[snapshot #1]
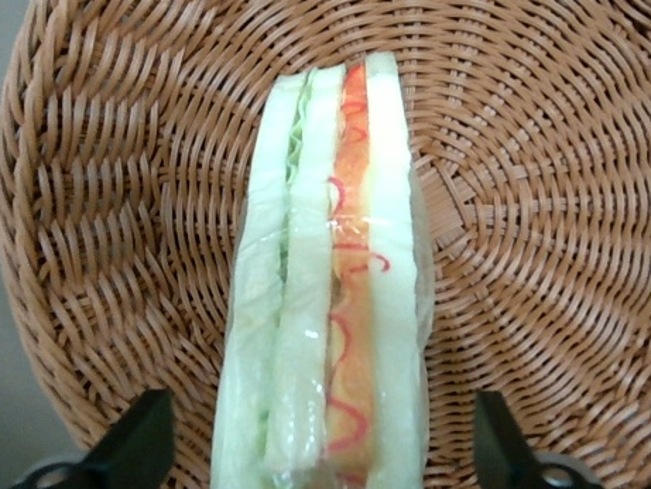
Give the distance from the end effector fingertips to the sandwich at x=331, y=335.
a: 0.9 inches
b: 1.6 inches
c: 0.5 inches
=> b
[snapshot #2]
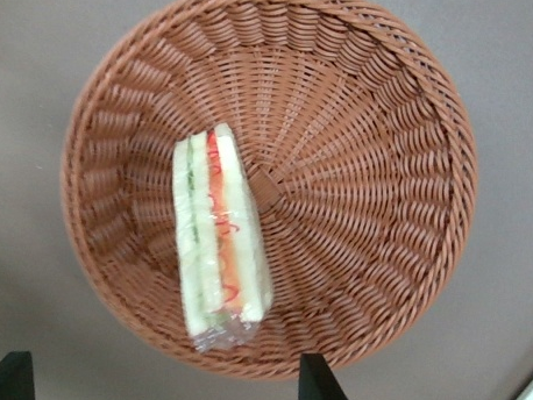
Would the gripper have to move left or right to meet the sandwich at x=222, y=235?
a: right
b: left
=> a
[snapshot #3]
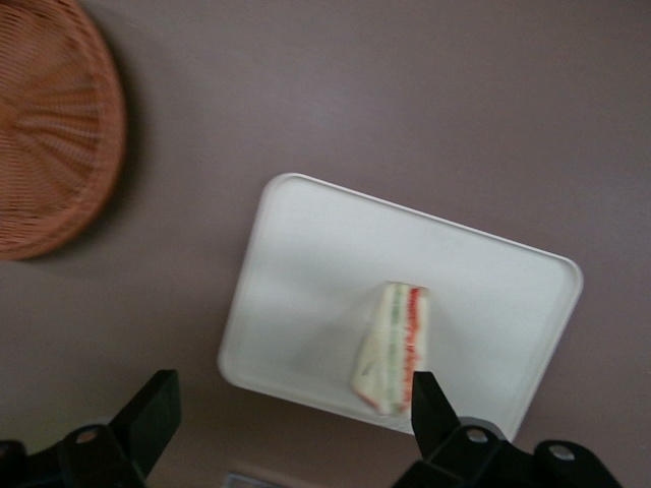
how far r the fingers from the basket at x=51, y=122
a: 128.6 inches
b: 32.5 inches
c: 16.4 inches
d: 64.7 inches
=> c
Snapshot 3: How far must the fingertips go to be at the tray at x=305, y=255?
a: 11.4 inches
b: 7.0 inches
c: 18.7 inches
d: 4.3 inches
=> a
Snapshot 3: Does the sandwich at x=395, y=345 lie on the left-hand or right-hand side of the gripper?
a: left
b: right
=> b
